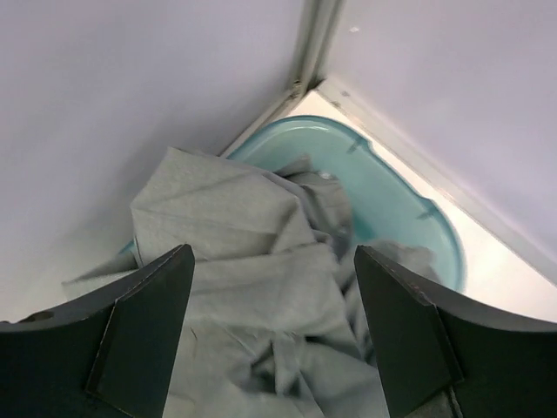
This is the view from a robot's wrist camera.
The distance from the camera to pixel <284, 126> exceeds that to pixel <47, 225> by 11 cm.
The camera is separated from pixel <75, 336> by 6 cm.
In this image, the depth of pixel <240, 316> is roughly 28 cm.
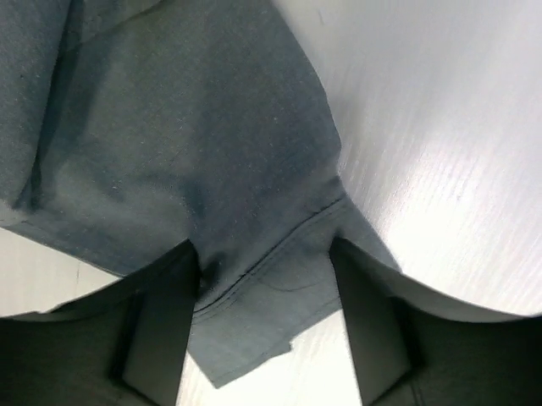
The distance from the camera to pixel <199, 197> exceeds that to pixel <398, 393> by 6 cm.
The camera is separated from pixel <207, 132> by 13 cm.
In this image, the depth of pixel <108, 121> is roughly 13 cm.
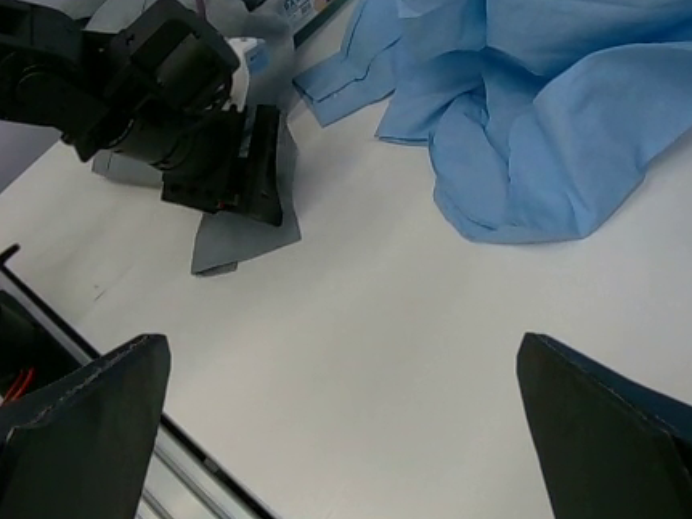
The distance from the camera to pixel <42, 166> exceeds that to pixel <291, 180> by 16 cm.
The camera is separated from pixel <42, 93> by 42 cm.
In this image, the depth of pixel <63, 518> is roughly 10 cm.
